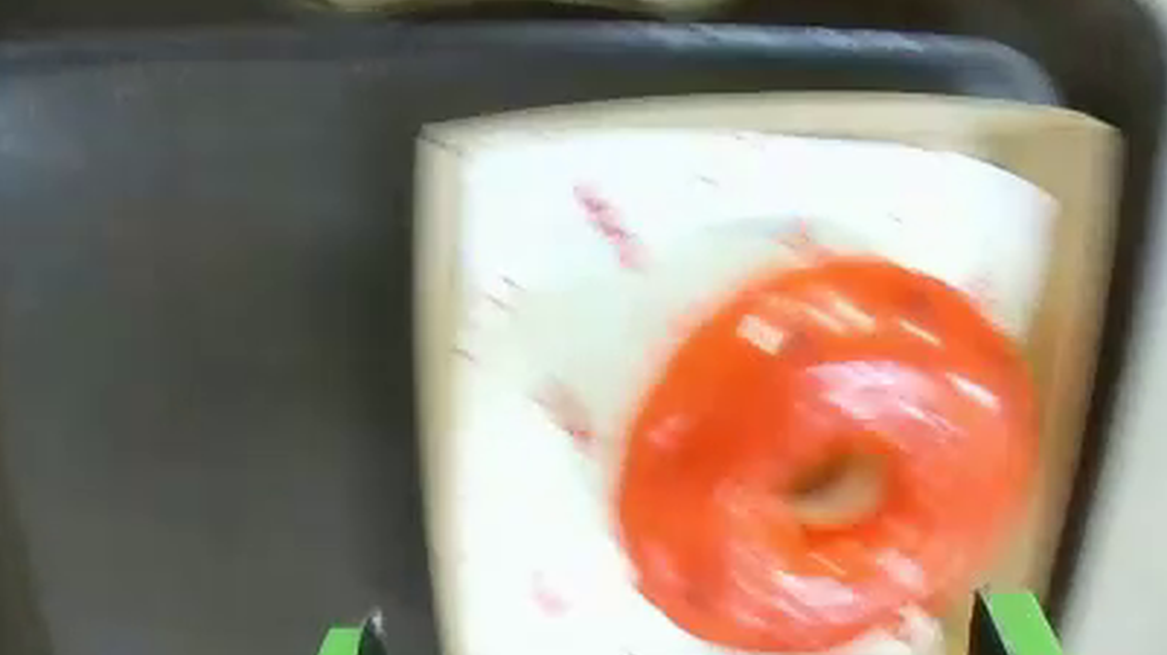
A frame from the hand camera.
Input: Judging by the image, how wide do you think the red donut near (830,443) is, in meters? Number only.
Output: 0.090
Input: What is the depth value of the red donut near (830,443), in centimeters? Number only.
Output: 20.6
